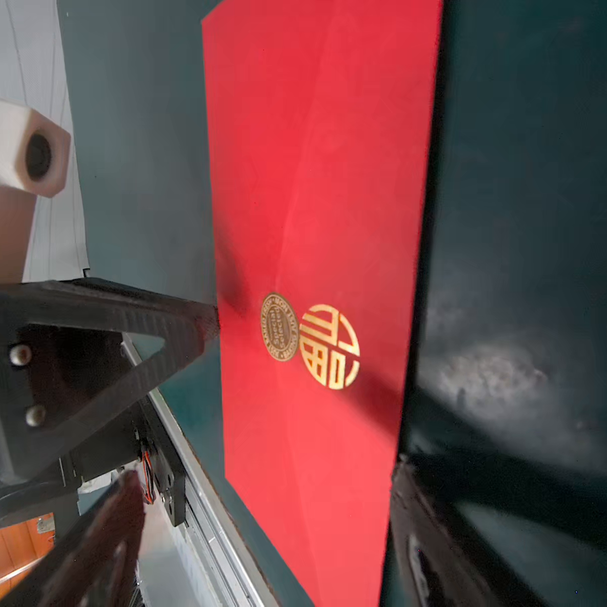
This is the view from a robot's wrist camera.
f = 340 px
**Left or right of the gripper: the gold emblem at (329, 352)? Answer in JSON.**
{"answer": "right"}

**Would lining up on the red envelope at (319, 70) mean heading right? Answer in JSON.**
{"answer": true}

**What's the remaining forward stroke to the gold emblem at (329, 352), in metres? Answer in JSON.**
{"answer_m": 0.030}

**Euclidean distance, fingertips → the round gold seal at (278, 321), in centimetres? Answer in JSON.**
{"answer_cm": 5.6}

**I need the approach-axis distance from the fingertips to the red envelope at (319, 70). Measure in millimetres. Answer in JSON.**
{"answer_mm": 51}

